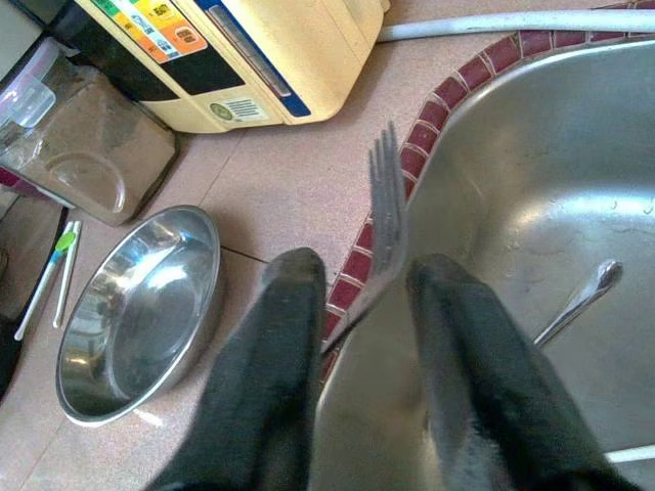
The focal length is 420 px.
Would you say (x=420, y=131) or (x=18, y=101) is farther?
(x=18, y=101)

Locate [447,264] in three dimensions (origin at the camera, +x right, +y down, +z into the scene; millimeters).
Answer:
(27, 6, 90)

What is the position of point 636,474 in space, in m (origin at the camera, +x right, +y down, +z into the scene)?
(0.192, 0.146, 0.248)

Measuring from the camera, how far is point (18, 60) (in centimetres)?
34.2

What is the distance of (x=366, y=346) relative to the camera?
0.793ft

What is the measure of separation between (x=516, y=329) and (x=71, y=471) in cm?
34.8

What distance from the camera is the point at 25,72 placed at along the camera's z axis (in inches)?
12.92

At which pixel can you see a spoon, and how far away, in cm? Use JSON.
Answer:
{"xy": [578, 301], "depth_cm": 30.7}

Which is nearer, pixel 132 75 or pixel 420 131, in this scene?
pixel 420 131

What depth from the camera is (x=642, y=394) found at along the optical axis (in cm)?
26.7

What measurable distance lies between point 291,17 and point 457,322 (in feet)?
0.749

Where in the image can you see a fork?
(384, 219)

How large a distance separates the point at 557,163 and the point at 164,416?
0.325 m

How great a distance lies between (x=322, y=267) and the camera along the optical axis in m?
0.093

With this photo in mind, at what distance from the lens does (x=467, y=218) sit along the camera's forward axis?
1.019 feet

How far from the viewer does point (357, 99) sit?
0.313 meters

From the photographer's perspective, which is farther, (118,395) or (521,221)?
(521,221)

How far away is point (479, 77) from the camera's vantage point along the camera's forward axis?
0.264 m

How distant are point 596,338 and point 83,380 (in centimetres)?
37.8
